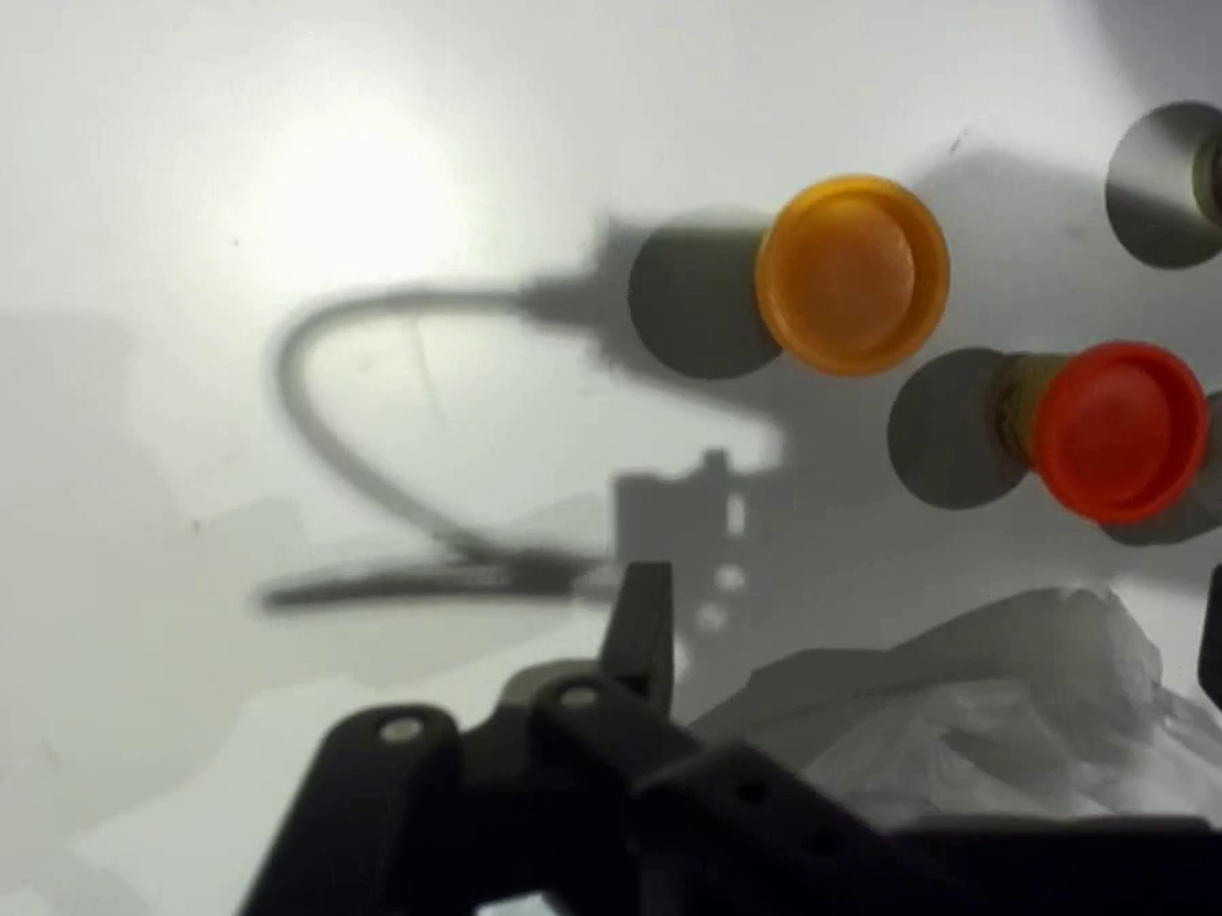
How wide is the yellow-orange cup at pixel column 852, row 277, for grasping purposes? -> 5.0 cm
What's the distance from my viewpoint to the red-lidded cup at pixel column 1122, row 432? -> 28.1 cm
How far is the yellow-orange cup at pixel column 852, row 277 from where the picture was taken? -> 25.7 cm
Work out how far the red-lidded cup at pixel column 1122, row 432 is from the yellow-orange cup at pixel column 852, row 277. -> 9.1 cm
